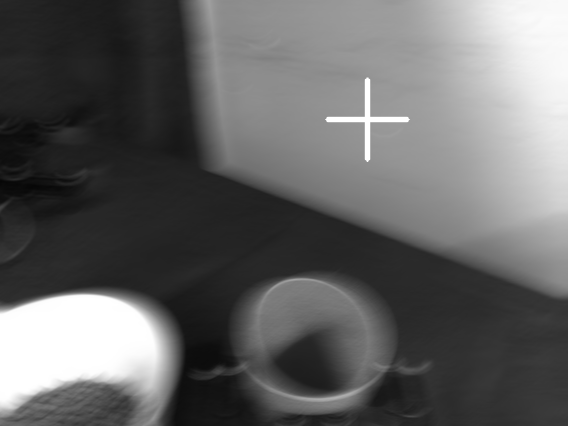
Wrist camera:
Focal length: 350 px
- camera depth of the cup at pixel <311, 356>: 16.7 centimetres
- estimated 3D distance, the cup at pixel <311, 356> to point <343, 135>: 64.6 centimetres
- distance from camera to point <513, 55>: 53.5 centimetres
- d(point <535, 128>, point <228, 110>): 67.7 centimetres
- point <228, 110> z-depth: 92.6 centimetres
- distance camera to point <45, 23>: 66.0 centimetres
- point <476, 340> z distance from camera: 30.7 centimetres
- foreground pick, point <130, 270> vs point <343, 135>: Point <130, 270>
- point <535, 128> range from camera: 55.6 centimetres
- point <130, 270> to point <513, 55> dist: 62.3 centimetres
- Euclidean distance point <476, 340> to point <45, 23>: 85.9 centimetres
